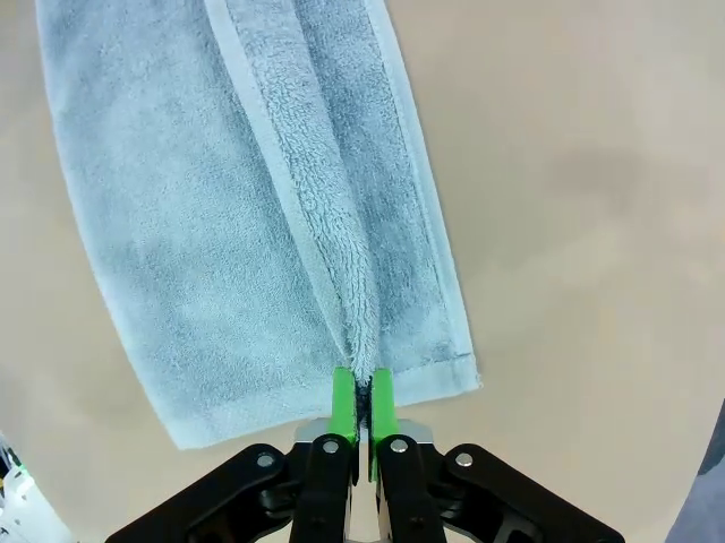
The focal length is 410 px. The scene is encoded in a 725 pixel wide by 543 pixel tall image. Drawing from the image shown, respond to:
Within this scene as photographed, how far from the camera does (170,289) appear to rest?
187 millimetres

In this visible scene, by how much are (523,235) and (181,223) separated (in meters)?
0.15

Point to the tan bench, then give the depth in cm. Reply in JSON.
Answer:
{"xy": [579, 192], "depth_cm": 14.9}

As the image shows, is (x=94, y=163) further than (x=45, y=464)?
No

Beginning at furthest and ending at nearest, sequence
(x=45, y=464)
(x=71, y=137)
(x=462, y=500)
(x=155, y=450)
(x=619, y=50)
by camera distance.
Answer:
(x=45, y=464) → (x=155, y=450) → (x=71, y=137) → (x=619, y=50) → (x=462, y=500)

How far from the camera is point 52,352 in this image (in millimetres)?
216

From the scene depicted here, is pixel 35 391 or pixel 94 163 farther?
pixel 35 391

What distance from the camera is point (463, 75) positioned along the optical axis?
0.460 feet

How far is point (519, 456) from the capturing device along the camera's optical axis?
195 mm

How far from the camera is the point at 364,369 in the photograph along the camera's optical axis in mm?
153

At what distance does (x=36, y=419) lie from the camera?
24.8 centimetres

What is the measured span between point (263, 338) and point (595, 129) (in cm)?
17.3

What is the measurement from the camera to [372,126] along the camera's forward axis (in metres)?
0.15

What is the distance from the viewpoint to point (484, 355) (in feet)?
0.58

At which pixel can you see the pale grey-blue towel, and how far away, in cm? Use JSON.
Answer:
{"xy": [170, 215], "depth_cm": 17.6}

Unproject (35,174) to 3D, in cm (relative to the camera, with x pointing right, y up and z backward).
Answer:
(-18.9, 6.1, -17.6)

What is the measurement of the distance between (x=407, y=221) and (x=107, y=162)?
0.15 metres

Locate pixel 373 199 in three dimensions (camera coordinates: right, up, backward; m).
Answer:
(0.004, 0.032, -0.160)

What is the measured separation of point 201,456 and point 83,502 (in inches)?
8.02
